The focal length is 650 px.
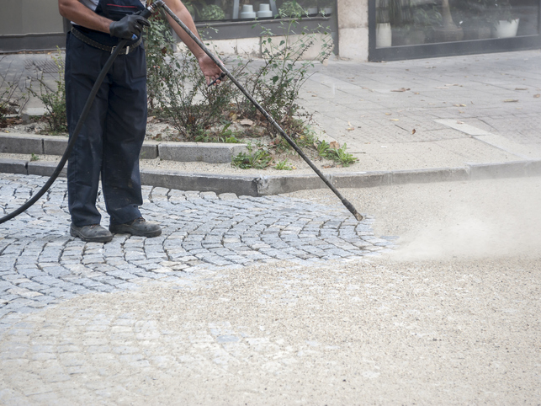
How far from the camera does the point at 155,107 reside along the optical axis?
690 cm

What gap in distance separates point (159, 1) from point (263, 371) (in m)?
2.43

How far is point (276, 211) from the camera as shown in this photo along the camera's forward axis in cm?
496

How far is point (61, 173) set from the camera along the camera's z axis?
5849mm

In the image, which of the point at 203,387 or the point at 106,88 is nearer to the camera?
the point at 203,387

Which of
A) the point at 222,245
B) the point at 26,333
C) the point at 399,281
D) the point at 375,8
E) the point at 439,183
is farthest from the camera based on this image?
the point at 375,8

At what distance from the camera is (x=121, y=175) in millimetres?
4375

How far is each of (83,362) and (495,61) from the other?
1178cm

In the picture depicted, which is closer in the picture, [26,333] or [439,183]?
[26,333]

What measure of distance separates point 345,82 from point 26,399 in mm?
8789

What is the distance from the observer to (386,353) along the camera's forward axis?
2.66 meters

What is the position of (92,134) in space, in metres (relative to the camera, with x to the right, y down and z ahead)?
(-1.14, -0.44, 4.17)

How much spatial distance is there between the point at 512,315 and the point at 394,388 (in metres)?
0.91

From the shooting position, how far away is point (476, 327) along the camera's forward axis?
288 centimetres

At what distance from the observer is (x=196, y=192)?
5549mm

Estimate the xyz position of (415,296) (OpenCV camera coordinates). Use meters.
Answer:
(0.72, 0.47, 3.22)

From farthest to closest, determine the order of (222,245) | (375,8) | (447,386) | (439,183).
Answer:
(375,8)
(439,183)
(222,245)
(447,386)

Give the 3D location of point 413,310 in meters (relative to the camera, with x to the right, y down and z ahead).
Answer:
(0.68, 0.51, 3.06)

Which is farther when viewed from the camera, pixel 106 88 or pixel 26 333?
pixel 106 88

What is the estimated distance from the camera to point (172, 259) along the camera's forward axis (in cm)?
388

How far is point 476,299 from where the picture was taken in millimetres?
3182

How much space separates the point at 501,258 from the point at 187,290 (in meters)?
1.82

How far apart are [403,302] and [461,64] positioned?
10.2 m
